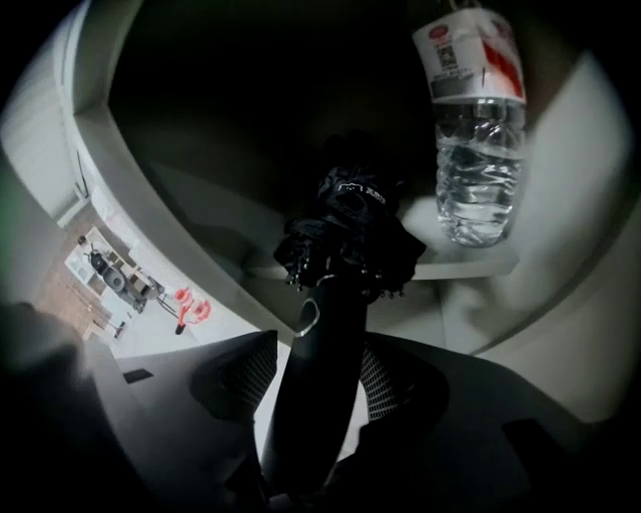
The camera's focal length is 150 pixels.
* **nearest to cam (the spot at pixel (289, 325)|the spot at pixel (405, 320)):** the spot at pixel (289, 325)
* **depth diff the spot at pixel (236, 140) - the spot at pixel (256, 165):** -3.3 cm
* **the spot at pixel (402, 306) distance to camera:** 30.1 cm
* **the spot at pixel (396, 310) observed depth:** 30.2 cm
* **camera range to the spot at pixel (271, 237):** 22.5 cm
